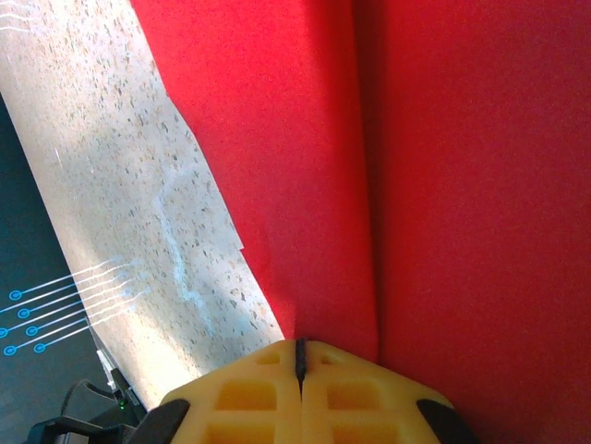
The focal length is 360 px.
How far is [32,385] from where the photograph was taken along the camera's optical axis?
0.659 m

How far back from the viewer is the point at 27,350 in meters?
0.649

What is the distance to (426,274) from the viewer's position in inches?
2.37

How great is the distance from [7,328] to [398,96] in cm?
80.3

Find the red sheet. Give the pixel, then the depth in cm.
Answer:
(443, 185), 5.3 cm

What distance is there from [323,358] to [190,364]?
0.478 ft

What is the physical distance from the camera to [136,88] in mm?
133

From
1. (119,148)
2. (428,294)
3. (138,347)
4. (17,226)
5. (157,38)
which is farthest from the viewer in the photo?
(17,226)

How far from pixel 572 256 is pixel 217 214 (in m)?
0.093

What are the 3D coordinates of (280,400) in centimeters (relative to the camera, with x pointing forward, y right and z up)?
(6.3, -0.3, -3.1)

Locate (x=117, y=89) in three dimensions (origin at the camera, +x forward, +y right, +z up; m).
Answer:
(0.148, -0.074, 0.056)

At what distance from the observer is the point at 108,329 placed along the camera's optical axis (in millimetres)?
466

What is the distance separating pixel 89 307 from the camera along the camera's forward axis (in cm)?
57.8

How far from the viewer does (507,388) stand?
2.19 inches

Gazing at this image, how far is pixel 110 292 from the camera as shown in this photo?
0.347 m

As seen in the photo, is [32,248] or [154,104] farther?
[32,248]

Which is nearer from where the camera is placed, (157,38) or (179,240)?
(157,38)
